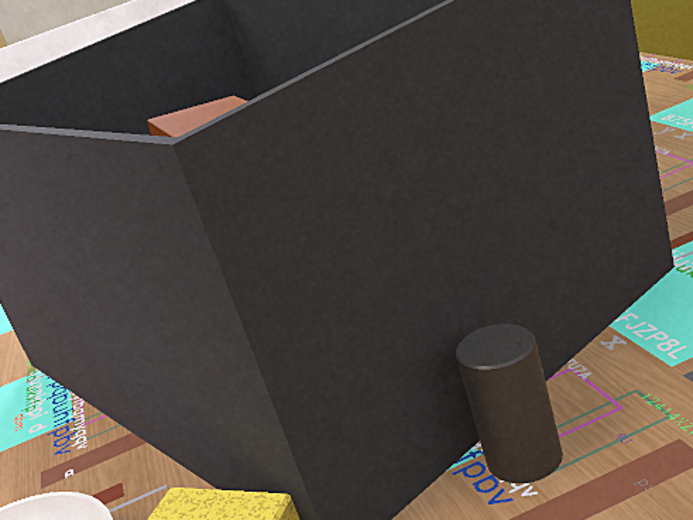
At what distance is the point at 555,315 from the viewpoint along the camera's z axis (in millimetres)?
507

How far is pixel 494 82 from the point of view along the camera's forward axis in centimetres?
44.7

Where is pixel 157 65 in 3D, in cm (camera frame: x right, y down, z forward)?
(-16.3, -16.7, 75.3)

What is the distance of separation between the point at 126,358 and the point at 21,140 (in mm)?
139

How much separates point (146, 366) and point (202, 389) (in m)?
0.065

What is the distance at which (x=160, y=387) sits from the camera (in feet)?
1.619

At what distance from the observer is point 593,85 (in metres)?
0.499

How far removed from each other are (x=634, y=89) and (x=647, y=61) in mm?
475

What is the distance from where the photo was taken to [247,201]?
36.1 cm

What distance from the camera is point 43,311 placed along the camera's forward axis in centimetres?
60.9

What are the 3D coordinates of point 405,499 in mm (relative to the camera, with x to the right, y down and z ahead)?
(29, 120, 450)

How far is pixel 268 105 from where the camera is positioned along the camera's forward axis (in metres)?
0.361

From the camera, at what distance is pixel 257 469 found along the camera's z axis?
440 mm

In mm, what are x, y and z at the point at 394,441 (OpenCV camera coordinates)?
(23, 89, 438)

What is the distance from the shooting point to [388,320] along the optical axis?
0.424 metres
